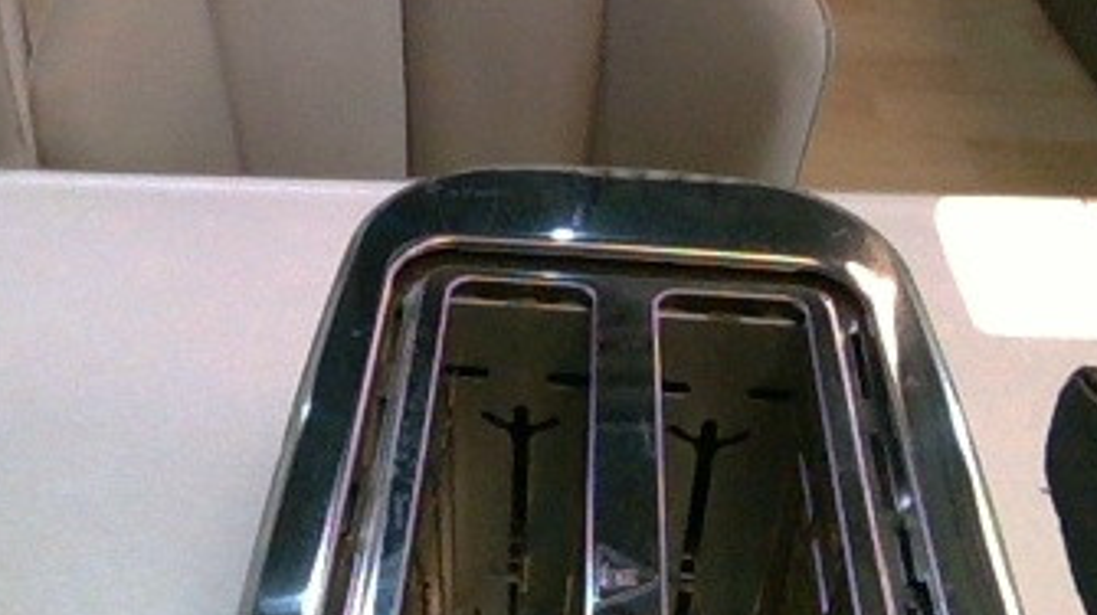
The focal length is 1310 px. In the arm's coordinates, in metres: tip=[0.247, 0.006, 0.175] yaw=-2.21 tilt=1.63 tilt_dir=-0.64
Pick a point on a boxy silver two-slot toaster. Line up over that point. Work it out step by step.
Boxy silver two-slot toaster: at (617, 574)
Going straight down, the gripper lands: below the picture
Error right in the picture ~ 0.031 m
Error up in the picture ~ 0.116 m
Picture right, in the arm's axes = (cos(yaw), sin(yaw)) = (cos(-2.21), sin(-2.21)) = (-0.597, -0.803)
Picture up, in the arm's axes = (-sin(yaw), cos(yaw)) = (0.803, -0.597)
Move = error right * picture right + error up * picture up = 0.031 * (-0.597, -0.803) + 0.116 * (0.803, -0.597) = (0.075, -0.094) m
New position = tip + move = (0.247, 0.006) + (0.075, -0.094) = (0.322, -0.088) m
Length of the move = sqrt(0.075**2 + (-0.094)**2) = 0.120 m
Lined up to begin with (within 0.02 m)? 0.120 >= 0.02, so no
